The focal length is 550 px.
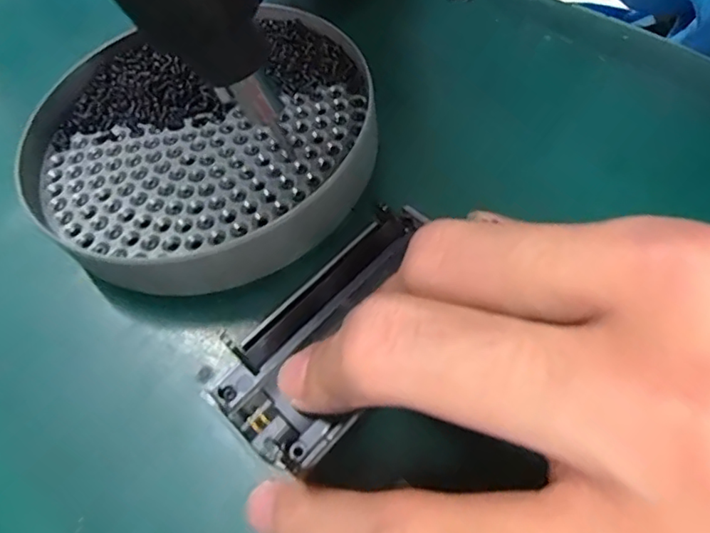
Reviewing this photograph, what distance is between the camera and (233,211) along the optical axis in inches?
6.68

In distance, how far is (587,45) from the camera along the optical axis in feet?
0.646

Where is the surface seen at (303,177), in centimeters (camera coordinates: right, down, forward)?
(-1.6, -2.8, 17.2)

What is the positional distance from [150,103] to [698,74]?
0.196 meters

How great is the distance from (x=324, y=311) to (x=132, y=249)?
62 mm

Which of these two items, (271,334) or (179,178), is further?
(179,178)

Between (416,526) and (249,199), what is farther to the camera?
(249,199)

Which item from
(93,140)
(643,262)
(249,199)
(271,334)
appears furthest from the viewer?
(93,140)

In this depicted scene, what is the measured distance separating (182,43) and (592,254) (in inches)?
6.83

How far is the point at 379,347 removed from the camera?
92 millimetres

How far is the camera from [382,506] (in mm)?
98

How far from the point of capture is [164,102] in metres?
0.195

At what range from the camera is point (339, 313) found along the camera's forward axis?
0.494 ft

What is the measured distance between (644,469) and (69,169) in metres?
0.186

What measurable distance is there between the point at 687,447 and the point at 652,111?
0.147m

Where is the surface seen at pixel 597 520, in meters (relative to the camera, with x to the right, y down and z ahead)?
(0.035, 0.036, 0.082)

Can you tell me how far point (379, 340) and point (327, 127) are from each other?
10.7 cm

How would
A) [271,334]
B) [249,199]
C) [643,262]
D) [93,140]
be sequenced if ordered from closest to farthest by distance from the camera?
[643,262], [271,334], [249,199], [93,140]

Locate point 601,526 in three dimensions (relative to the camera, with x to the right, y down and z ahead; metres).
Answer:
(0.035, 0.037, 0.081)

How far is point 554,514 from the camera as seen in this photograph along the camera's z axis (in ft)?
0.283

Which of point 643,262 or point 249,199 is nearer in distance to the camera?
point 643,262

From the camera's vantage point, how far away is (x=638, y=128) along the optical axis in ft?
0.590

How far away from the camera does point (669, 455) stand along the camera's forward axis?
0.244ft
